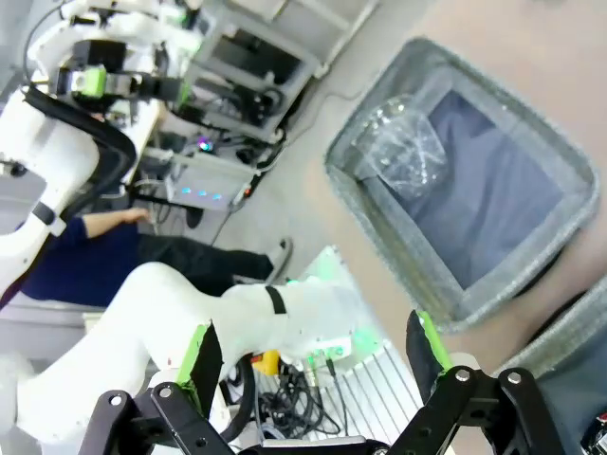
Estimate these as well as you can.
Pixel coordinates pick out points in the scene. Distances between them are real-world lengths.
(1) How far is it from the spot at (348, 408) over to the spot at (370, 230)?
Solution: ~37.3 centimeters
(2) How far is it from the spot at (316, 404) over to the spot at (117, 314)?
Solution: ~42.9 centimeters
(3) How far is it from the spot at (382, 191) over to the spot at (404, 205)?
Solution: ~3.8 centimeters
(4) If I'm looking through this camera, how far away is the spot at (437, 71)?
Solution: 38.7 centimeters or so.
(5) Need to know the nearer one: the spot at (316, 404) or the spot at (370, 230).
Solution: The spot at (370, 230), I think.
